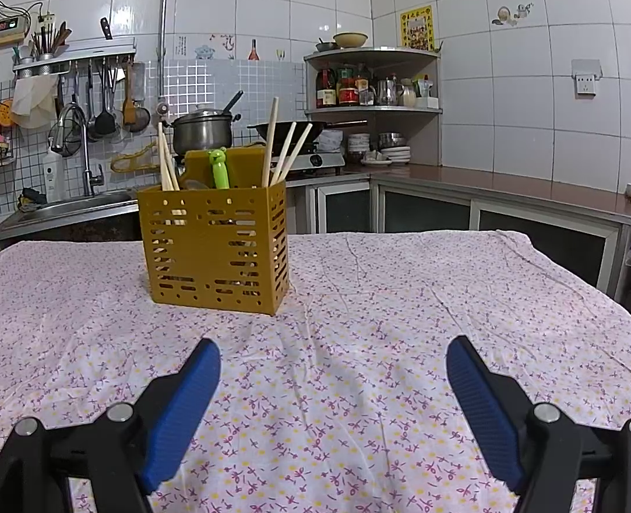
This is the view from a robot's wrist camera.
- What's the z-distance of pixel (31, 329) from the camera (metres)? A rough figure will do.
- roughly 0.30 metres
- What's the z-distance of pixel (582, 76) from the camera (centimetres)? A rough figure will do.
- roughly 106 centimetres
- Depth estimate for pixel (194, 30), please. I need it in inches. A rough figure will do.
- roughly 57 inches
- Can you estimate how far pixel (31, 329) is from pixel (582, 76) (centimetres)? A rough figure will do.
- roughly 184 centimetres
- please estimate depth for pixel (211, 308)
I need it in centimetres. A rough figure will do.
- roughly 38 centimetres
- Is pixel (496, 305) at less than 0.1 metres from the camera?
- no
